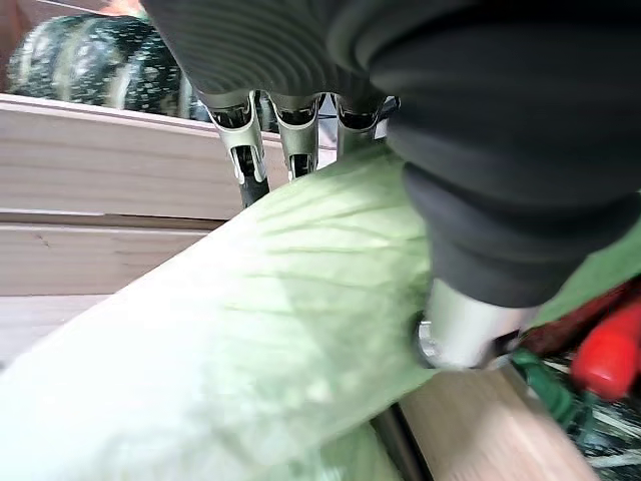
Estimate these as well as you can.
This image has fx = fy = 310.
Range to the spot at pixel x=159, y=201? Answer in a sentence. -> From where the picture was taken, the spot at pixel x=159, y=201 is about 247 mm away.
Range to the spot at pixel x=205, y=250? Answer in a sentence. -> From where the picture was taken, the spot at pixel x=205, y=250 is about 103 mm away.
Range to the spot at pixel x=223, y=72? Answer in a sentence. -> From where the picture was taken, the spot at pixel x=223, y=72 is about 79 mm away.
Range to the spot at pixel x=196, y=157? Answer in a sentence. -> From where the picture was taken, the spot at pixel x=196, y=157 is about 232 mm away.
Range to the spot at pixel x=179, y=168? Answer in a sentence. -> From where the picture was taken, the spot at pixel x=179, y=168 is about 234 mm away.
Range to the spot at pixel x=146, y=291? Answer in a sentence. -> From where the picture was taken, the spot at pixel x=146, y=291 is about 100 mm away.
How far off is the spot at pixel x=342, y=230 from whoever took this picture? Answer in a sentence. -> The spot at pixel x=342, y=230 sits 95 mm from the camera.
